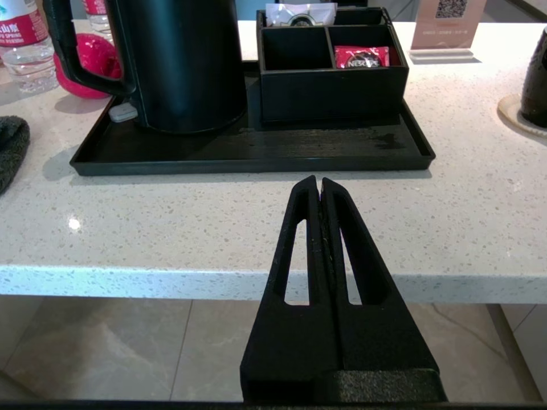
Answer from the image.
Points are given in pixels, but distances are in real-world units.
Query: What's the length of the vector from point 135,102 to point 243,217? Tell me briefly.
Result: About 18.6 centimetres.
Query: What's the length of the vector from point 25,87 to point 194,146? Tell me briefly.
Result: About 28.4 centimetres.
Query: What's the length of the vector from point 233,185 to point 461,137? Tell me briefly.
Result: About 26.5 centimetres.
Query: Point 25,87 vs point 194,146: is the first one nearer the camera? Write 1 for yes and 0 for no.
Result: 0
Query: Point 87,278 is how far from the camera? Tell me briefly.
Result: Its depth is about 30.1 centimetres.
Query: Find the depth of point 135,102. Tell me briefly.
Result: Estimated at 40.2 centimetres.
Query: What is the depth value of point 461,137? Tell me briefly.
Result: Looks like 41.3 centimetres.
